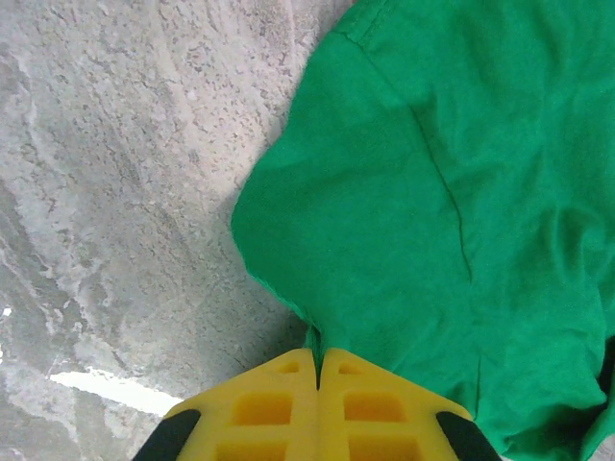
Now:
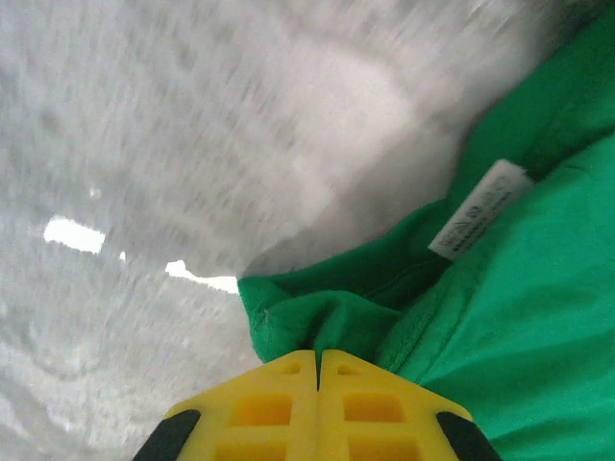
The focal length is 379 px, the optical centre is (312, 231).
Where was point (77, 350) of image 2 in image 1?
[152, 346]
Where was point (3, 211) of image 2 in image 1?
[140, 216]
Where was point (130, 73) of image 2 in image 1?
[251, 134]
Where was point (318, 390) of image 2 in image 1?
on the gripper
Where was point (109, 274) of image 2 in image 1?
[197, 276]
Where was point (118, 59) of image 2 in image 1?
[246, 125]
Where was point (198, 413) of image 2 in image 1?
on the gripper
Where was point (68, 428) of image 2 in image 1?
[116, 434]
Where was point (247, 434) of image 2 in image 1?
on the gripper
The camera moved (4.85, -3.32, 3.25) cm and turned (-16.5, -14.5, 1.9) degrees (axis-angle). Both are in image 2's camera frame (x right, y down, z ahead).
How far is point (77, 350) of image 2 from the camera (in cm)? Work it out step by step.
In image 1: (152, 346)
Lens distortion: small
Corrected for the turn = (152, 346) rotated by (16.5, 14.5, -1.9) degrees = (263, 232)
Shift in x = 263 − 77 = 186 px
Pixels from centre = 263 − 312 = -49 px
Depth = (focal length × move right − pixels from centre × move ahead) / shift = (379 × 4.85 − (-49) × 3.25) / 186 = (1838.15 − (-159.25)) / 186 = 1997.4 / 186 = 10.7 cm
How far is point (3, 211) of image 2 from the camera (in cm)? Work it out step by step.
In image 1: (140, 216)
Lens distortion: small
Corrected for the turn = (140, 216) rotated by (16.5, 14.5, -1.9) degrees = (239, 112)
Shift in x = 239 − 3 = 236 px
Pixels from centre = 239 − 312 = -73 px
Depth = (focal length × move right − pixels from centre × move ahead) / shift = (379 × 4.85 − (-73) × 3.25) / 236 = (1838.15 − (-237.25)) / 236 = 2075.4 / 236 = 8.8 cm
